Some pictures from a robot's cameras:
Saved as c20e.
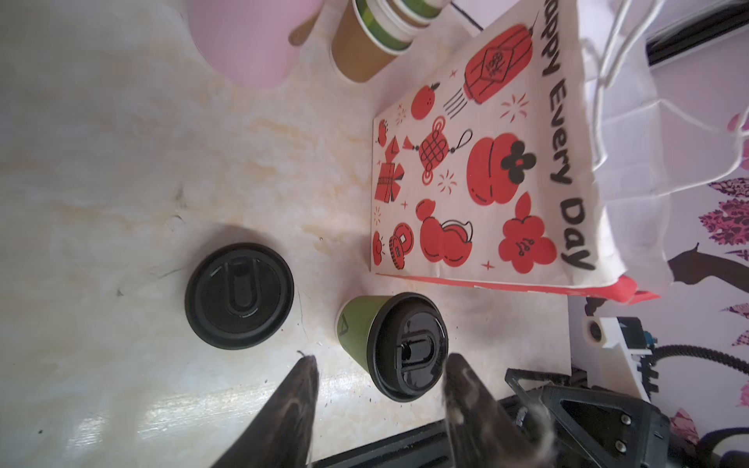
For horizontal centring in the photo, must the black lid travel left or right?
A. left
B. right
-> B. right
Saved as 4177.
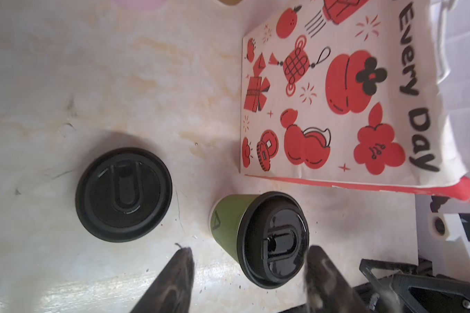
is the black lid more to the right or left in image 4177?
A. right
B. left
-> B. left
